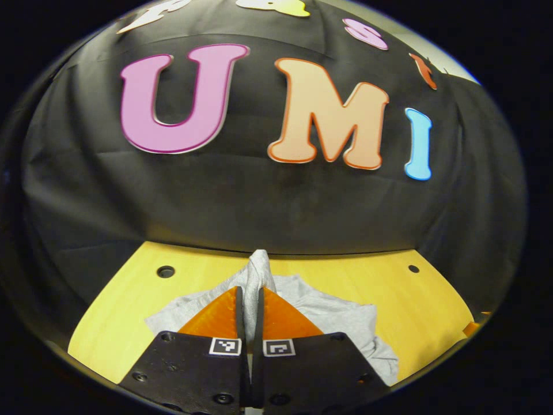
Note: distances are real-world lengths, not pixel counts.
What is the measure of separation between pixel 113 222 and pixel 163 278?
26.1 centimetres

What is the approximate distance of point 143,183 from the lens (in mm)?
367

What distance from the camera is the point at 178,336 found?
0.056 m

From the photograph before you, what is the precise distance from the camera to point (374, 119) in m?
0.389

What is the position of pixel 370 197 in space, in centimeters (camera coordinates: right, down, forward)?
(28.1, -3.4, 49.8)

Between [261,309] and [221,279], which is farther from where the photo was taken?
[221,279]

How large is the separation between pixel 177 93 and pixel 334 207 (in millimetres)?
519

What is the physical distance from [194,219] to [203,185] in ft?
0.359

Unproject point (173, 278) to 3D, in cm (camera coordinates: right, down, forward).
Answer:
(-24.7, 19.8, 36.8)

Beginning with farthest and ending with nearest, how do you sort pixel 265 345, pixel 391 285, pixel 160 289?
pixel 391 285 > pixel 160 289 > pixel 265 345

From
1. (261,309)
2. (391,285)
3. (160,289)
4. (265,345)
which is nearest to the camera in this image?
(265,345)

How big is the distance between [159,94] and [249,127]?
234 mm

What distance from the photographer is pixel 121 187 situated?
354 millimetres

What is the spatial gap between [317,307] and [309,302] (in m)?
0.024

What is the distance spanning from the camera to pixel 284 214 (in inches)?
19.06

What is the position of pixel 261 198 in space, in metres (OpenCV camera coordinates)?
(-0.036, -0.025, 0.451)

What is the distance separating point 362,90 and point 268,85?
249mm

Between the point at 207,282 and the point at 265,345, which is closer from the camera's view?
the point at 265,345

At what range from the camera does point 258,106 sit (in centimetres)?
34.4

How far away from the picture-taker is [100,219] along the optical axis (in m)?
0.357

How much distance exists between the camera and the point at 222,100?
31.9 centimetres

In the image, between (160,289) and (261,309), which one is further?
(160,289)

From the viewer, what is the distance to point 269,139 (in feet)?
1.255
